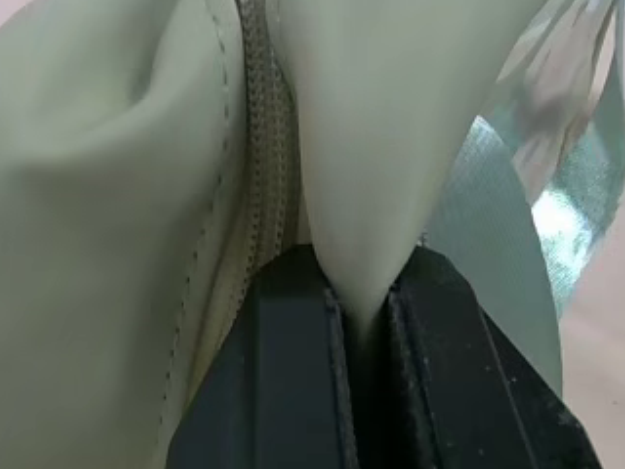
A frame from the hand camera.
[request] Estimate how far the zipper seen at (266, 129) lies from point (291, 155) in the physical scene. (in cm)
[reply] 0.5
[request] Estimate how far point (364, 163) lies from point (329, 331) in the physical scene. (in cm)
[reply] 2.1
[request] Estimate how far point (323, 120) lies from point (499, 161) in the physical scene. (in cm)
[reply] 3.0
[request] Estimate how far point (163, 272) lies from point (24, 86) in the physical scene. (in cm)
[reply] 3.0
